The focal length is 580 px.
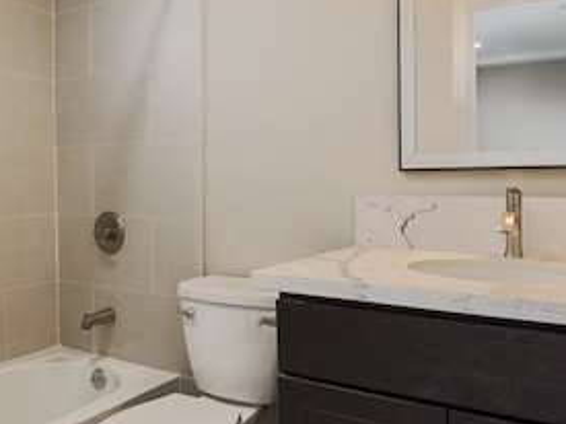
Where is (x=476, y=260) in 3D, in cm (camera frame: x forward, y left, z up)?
(158, -53, -13)

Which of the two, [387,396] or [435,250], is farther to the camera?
[435,250]

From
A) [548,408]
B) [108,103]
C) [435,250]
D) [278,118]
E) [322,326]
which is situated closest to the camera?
[548,408]

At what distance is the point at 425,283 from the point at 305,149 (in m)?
0.84

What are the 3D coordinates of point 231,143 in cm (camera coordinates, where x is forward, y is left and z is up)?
(216, 19, 26)

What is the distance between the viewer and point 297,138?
201 centimetres

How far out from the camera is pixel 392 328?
1.27 metres

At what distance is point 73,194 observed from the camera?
2.61 m

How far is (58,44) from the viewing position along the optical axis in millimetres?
2615

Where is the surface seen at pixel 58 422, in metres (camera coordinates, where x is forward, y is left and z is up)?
(1.94, 0.74, -0.69)

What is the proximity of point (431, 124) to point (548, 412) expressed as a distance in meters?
0.92

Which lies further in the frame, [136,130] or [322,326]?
[136,130]

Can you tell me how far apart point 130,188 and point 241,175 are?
1.83ft

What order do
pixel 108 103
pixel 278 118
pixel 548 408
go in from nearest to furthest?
pixel 548 408
pixel 278 118
pixel 108 103

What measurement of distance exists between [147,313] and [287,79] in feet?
3.67

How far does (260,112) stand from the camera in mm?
2084

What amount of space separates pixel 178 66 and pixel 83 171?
69cm

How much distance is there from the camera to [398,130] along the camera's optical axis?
181 centimetres

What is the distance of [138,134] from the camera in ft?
7.79

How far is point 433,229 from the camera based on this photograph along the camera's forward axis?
5.68 ft

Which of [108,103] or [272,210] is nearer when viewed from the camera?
[272,210]

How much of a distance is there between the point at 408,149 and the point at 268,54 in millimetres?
637

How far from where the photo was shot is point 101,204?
98.5 inches
